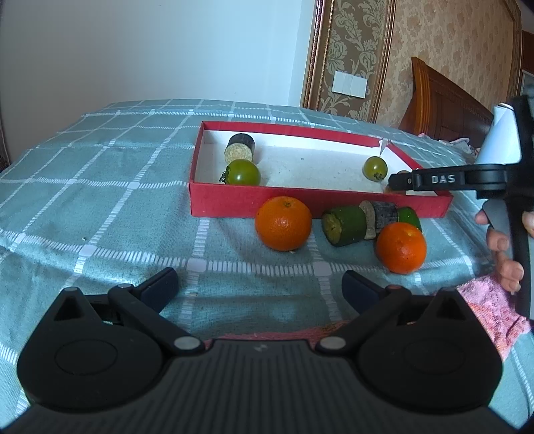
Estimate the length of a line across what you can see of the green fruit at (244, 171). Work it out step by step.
Physical size ≈ 3.2 cm
Endpoints: (225, 171), (259, 172)
Apparent size = √((259 - 225)² + (172 - 171)²) = 34 px
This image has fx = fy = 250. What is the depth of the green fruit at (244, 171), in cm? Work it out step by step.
Distance from the camera = focal length × physical size / apparent size = 250 × 3.2 / 34 = 23.5 cm
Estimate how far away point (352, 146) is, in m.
0.391
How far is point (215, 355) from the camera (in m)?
0.055
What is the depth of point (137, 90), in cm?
73.6
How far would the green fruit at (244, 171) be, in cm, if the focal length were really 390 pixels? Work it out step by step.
Distance from the camera = focal length × physical size / apparent size = 390 × 3.2 / 34 = 36.7 cm
